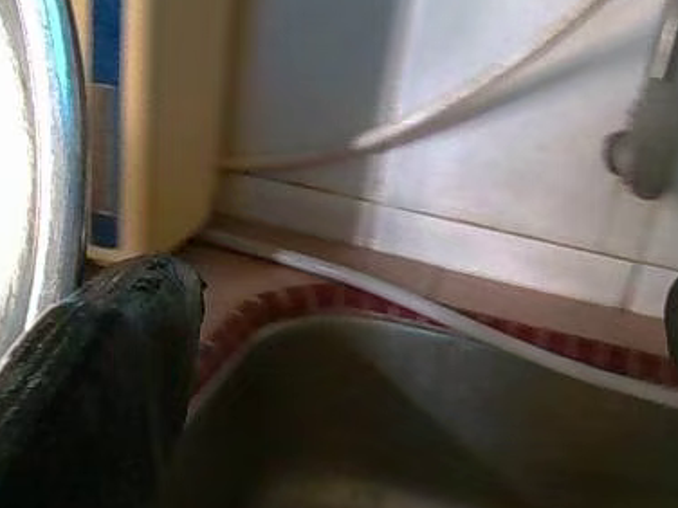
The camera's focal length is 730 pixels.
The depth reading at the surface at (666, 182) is 411 mm.
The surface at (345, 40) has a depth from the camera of 498 mm.
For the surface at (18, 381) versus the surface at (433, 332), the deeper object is the surface at (433, 332).
